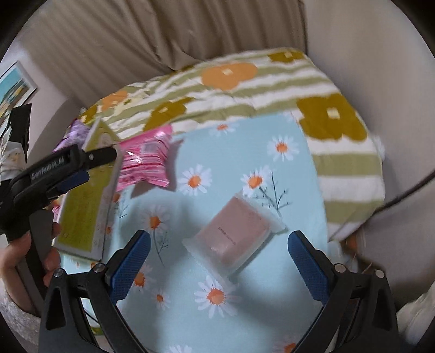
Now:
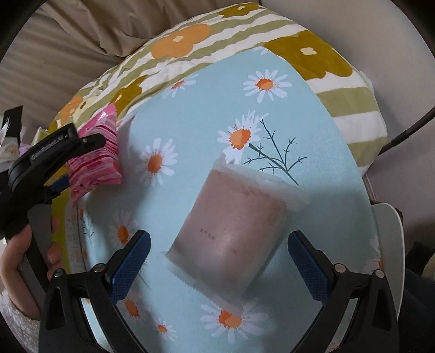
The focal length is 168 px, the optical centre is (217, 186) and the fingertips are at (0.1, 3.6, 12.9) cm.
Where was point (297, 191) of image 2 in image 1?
[279, 221]
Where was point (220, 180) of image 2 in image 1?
[236, 203]
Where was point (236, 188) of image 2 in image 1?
[245, 210]
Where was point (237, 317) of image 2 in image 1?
[221, 296]
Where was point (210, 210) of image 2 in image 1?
[227, 219]
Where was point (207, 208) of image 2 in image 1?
[225, 217]
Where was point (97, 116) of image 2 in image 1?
[155, 129]
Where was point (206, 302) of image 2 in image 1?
[204, 279]
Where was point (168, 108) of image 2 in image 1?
[211, 144]
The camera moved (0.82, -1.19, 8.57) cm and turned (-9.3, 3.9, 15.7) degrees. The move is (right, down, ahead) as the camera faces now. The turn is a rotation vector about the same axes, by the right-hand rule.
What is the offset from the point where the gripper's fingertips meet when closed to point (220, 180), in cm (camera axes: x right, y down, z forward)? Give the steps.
In image 1: (236, 203)
Lens distortion: small
With the camera's turn undone = (236, 203) rotated by (9.3, -3.9, -15.7) degrees = (225, 172)
Parallax in y = 172 - 180 = -8 px, too small to triangulate
Depth by eye ≈ 11.7 cm
Right of the camera = (x - centre x) * depth / focal length = (220 - 217) * 11.7 / 168 = 0.2 cm
Down from the camera = (y - centre y) * depth / focal length = (180 - 186) * 11.7 / 168 = -0.4 cm
From the fingertips = (right, down, depth) - fingertips = (0.2, -0.4, 11.7) - (0.1, 3.6, 12.9) = (0.1, -4.0, -1.2) cm
Between the fingers? no
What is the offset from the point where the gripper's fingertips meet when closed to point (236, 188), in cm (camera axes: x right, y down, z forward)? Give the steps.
In image 1: (245, 210)
Lens distortion: too large to triangulate
Depth by eye ≈ 11.0 cm
Right of the camera = (x - centre x) * depth / focal length = (236 - 217) * 11.0 / 168 = 1.2 cm
Down from the camera = (y - centre y) * depth / focal length = (188 - 186) * 11.0 / 168 = 0.1 cm
From the fingertips = (right, down, depth) - fingertips = (1.2, 0.1, 11.0) - (0.1, 3.6, 12.9) = (1.1, -3.5, -1.9) cm
Between the fingers? no
